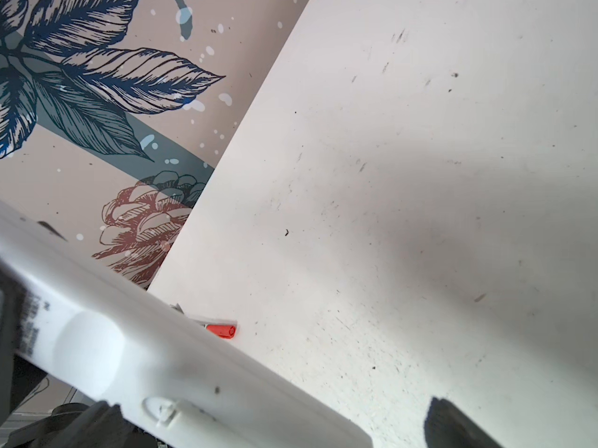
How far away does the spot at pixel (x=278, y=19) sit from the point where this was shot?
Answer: ~58.7 cm
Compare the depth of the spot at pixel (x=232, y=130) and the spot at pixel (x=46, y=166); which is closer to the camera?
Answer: the spot at pixel (x=46, y=166)
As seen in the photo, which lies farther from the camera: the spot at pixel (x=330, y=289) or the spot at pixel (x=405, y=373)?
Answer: the spot at pixel (x=330, y=289)
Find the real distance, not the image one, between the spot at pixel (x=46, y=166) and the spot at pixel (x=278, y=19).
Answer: ~45.4 cm
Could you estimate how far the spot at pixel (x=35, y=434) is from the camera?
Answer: ~26.2 cm
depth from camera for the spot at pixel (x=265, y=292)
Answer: ~35.1 cm
